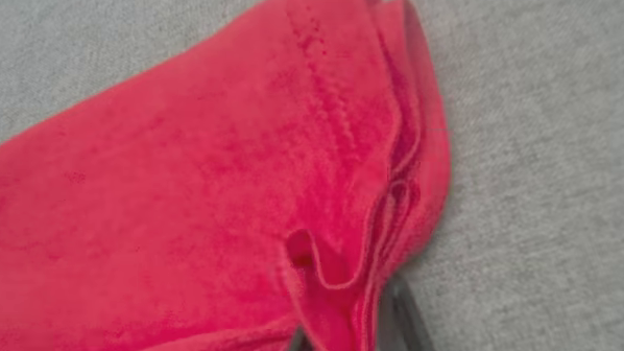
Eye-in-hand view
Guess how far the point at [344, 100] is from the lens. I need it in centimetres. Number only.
11.1

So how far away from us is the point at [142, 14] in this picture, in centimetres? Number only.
18.0

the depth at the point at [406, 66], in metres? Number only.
0.111

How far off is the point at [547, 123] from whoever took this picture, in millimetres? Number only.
100

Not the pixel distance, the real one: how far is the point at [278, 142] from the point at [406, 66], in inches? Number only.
1.3

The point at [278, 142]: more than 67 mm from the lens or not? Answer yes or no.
yes

